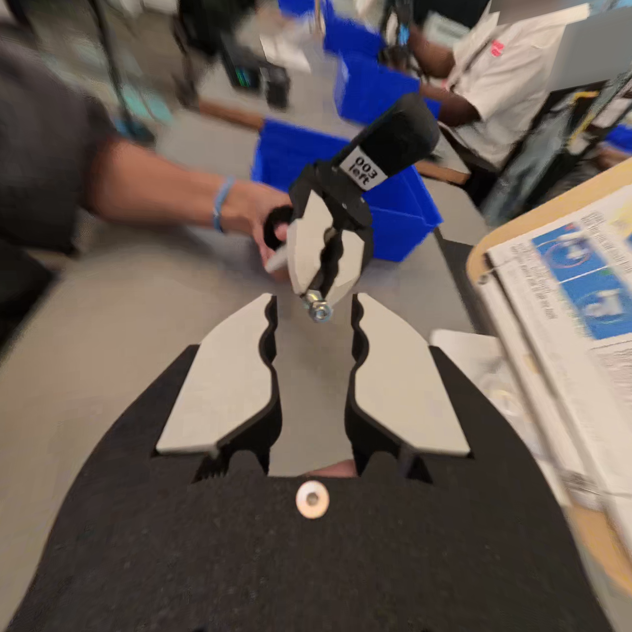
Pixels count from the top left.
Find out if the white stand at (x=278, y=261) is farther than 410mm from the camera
No.

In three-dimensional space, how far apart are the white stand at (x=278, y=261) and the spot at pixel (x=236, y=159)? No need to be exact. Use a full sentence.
The segment joining the white stand at (x=278, y=261) and the spot at pixel (x=236, y=159) has a length of 458mm.

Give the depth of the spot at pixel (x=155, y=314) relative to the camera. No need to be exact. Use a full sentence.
The spot at pixel (x=155, y=314) appears at a camera distance of 312mm.

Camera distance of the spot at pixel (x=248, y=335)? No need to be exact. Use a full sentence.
The spot at pixel (x=248, y=335) lies at roughly 96mm from the camera.

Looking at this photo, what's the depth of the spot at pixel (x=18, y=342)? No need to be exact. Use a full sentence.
Looking through the camera, the spot at pixel (x=18, y=342) is about 258mm away.

